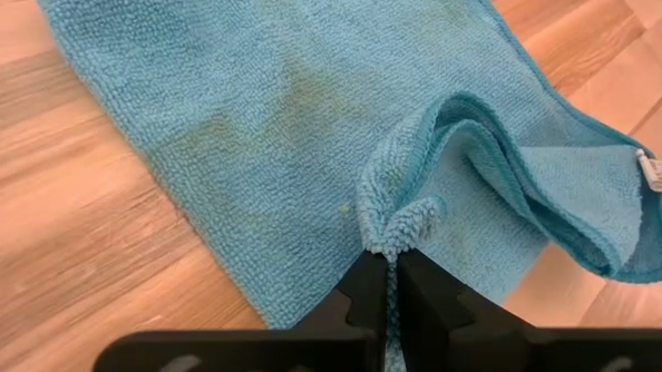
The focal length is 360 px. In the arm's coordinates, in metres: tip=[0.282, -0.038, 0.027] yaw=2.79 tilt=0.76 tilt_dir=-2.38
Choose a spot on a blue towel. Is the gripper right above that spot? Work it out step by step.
Blue towel: at (346, 120)
Where the gripper would land: (345, 270)
Error right in the picture: about -0.001 m
Error up in the picture: about 0.064 m
Picture right, in the arm's axes = (cos(yaw), sin(yaw)) = (cos(2.79), sin(2.79)) = (-0.939, 0.344)
Picture up, in the arm's axes = (-sin(yaw), cos(yaw)) = (-0.344, -0.939)
Move = error right * picture right + error up * picture up = -0.001 * (-0.939, 0.344) + 0.064 * (-0.344, -0.939) = (-0.021, -0.060) m
New position = tip + move = (0.282, -0.038) + (-0.021, -0.060) = (0.261, -0.098) m
Length of the move = sqrt((-0.021)^2 + (-0.060)^2) = 0.064 m
Lined up (within 0.02 m)? 0.064 >= 0.02, so no
